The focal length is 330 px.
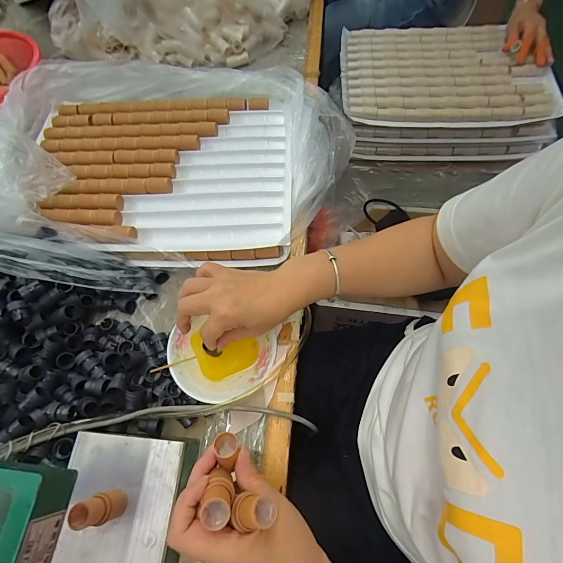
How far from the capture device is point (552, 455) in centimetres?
17.4

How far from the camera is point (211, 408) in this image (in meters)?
0.38

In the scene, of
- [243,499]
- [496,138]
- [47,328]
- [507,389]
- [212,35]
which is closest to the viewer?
[507,389]

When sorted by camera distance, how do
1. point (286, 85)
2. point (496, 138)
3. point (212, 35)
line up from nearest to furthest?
point (286, 85), point (212, 35), point (496, 138)

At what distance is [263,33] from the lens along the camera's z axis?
69.4cm

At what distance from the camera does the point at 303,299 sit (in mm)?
358

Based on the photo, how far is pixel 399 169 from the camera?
81.7 cm

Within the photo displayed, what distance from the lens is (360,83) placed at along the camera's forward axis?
0.74 m

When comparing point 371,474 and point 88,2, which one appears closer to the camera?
point 371,474

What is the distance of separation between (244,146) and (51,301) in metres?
0.36

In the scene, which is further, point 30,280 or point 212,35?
point 212,35

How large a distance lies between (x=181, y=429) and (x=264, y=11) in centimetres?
77.8

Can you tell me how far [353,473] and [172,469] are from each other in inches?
8.91

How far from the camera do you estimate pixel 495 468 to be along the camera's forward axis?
0.20m

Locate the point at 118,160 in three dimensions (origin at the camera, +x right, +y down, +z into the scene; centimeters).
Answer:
(-26.3, -19.5, 53.2)

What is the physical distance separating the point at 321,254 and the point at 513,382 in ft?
0.71

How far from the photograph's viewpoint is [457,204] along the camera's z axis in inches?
12.70

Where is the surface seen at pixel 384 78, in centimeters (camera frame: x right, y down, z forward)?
(22.8, -45.1, 73.2)

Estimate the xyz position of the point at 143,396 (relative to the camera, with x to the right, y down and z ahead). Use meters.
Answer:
(-0.167, 0.140, 0.401)

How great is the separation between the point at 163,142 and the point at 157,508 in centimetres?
50.7

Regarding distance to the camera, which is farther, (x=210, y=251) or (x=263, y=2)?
(x=263, y=2)

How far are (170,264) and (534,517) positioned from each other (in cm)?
44.4

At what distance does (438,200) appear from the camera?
917 mm
